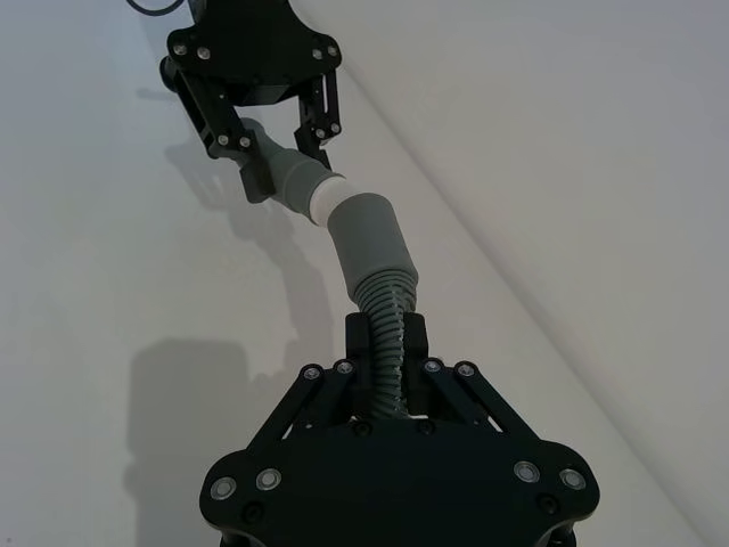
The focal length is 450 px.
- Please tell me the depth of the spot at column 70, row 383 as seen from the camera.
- 221mm
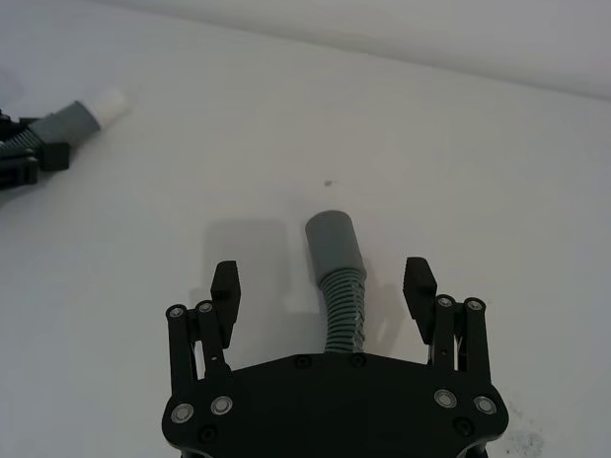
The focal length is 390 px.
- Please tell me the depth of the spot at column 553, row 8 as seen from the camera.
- 365mm
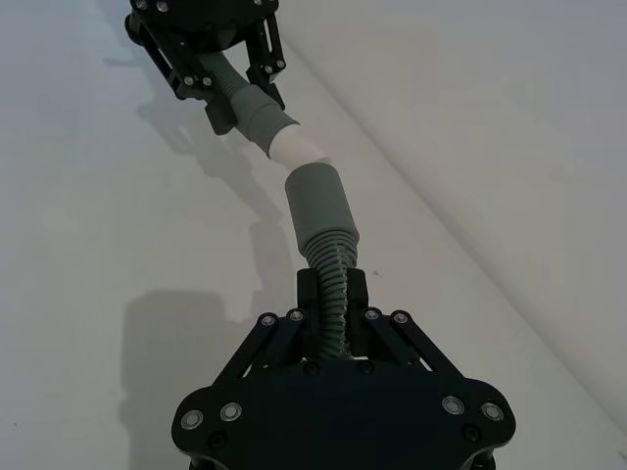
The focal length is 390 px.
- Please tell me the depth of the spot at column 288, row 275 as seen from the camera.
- 313mm
